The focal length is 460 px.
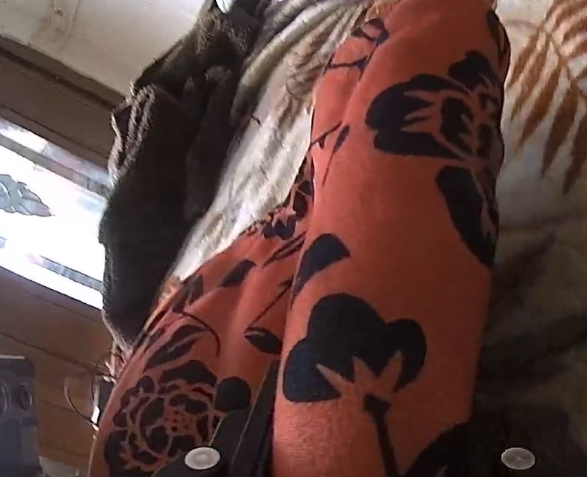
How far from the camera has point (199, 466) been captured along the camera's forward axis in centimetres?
8.0

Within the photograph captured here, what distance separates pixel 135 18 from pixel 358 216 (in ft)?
4.05

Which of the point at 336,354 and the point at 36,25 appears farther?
the point at 36,25

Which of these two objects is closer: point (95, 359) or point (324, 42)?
point (324, 42)

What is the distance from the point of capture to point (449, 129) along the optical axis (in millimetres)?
105

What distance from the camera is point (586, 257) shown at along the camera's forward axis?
0.510 feet

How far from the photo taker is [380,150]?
0.338 feet

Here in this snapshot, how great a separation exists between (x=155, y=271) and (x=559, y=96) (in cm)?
60.7

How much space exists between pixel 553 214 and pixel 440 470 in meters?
0.15

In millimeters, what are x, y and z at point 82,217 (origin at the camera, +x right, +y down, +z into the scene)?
(-581, -61, 1150)

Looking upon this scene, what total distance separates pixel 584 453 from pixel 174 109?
668 mm

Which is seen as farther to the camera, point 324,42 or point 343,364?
point 324,42

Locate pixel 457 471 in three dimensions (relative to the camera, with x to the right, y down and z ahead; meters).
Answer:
(0.031, 0.045, 0.075)

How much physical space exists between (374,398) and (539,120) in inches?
7.57

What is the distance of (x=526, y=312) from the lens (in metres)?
0.17

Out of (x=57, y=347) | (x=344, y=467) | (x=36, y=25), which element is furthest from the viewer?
(x=36, y=25)

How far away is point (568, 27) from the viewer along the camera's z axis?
0.21m

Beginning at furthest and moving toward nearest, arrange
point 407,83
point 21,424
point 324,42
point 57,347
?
1. point 57,347
2. point 324,42
3. point 21,424
4. point 407,83

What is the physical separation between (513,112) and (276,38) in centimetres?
49.7

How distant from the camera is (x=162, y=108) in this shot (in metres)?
0.65

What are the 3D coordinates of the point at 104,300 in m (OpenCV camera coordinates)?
(-0.292, 0.092, 0.652)

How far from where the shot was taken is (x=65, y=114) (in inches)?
45.96

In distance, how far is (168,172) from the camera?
65.9cm
